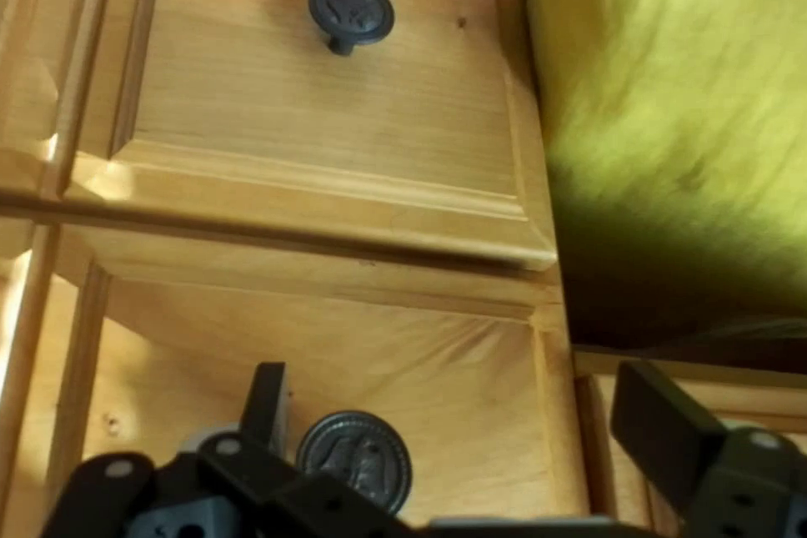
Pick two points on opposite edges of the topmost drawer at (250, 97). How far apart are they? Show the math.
Physical span ≈ 16.8 cm
Opposite edges: (91, 76), (539, 136)
Span in pixels = sqrt((539 - 91)^2 + (136 - 76)^2) = 452 px
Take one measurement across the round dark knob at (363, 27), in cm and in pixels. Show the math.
Physical span ≈ 2.5 cm
Opposite edges: (321, 27), (392, 27)
Span in pixels = 392 - 321 = 71 px
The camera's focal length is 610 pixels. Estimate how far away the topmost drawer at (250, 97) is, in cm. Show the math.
Distance from the camera = focal length * physical span / span in pixels = 610 * 16.8 / 452 = 22.7 cm
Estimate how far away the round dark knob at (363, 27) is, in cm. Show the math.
Distance from the camera = focal length * physical span / span in pixels = 610 * 2.5 / 71 = 21.5 cm
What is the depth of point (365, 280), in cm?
20.3
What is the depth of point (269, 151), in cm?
20.9
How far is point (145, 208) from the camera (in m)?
0.20
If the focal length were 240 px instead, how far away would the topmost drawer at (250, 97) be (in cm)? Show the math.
Distance from the camera = focal length * physical span / span in pixels = 240 * 16.8 / 452 = 8.9 cm
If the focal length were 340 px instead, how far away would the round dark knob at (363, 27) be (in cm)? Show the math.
Distance from the camera = focal length * physical span / span in pixels = 340 * 2.5 / 71 = 12.0 cm
